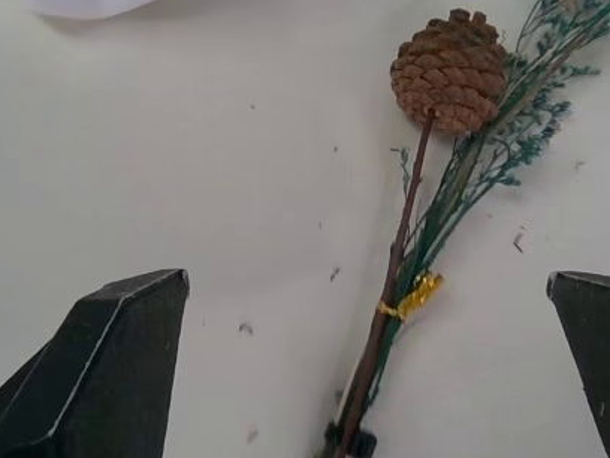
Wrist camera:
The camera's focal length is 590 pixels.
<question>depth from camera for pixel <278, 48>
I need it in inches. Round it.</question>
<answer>9 inches</answer>
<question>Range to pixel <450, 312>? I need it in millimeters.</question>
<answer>213 millimeters</answer>
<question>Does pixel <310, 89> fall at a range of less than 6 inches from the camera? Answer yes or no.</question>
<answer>no</answer>
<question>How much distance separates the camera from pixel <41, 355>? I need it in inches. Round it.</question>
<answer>3 inches</answer>
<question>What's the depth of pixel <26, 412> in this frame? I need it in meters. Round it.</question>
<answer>0.06 meters</answer>
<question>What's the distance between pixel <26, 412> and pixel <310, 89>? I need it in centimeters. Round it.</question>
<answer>19 centimeters</answer>
